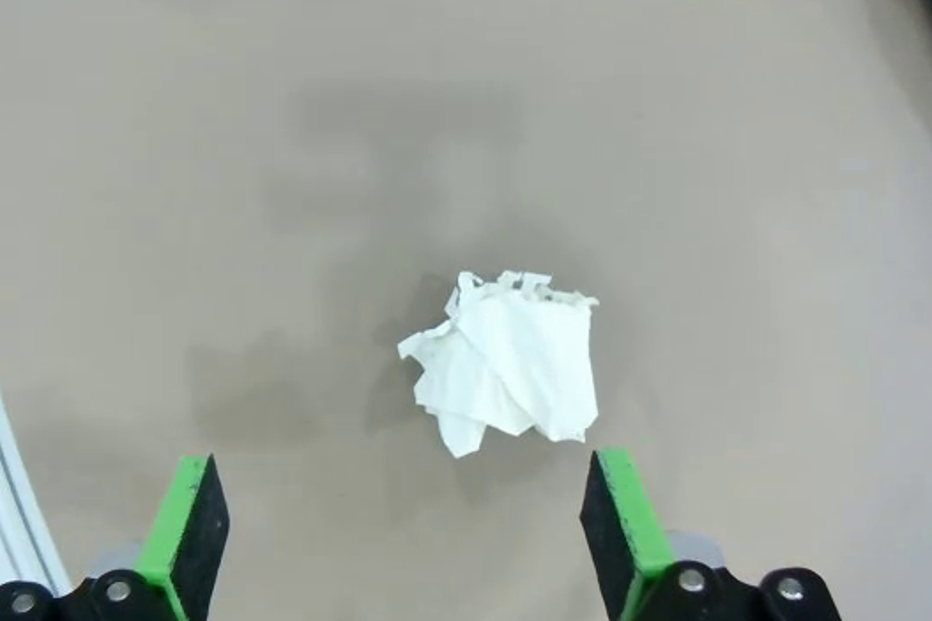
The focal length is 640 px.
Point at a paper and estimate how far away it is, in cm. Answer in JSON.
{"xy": [508, 368], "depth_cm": 20.6}
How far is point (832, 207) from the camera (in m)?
0.224
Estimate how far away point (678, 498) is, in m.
0.233
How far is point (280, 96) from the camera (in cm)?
22.0
